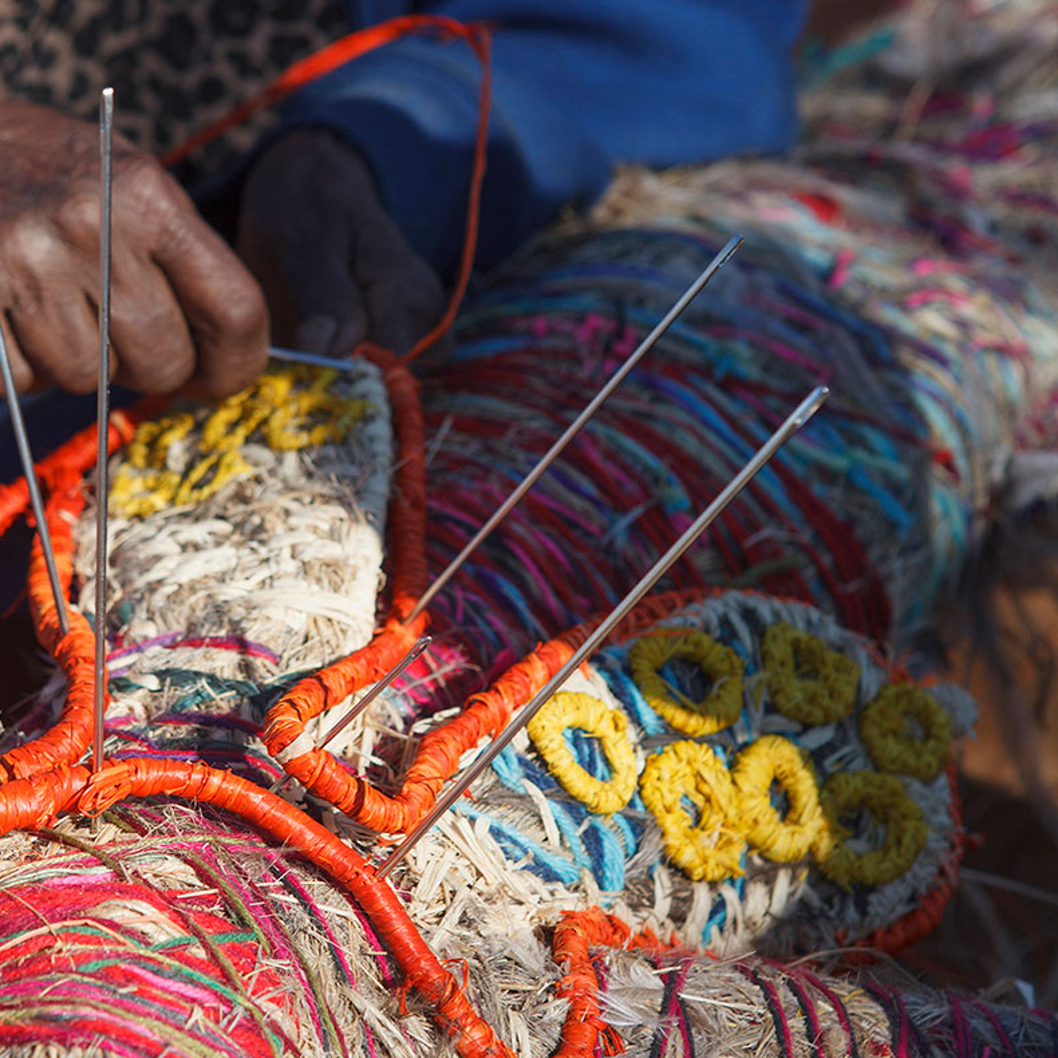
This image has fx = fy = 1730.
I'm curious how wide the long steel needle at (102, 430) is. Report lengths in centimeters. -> 0.2 centimeters
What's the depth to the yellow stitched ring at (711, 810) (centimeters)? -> 39.7 centimeters
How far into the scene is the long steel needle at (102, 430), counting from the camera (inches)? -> 13.4 inches
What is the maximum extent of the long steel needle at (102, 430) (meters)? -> 0.134 meters
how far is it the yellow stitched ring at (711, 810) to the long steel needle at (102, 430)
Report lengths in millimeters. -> 165 millimeters
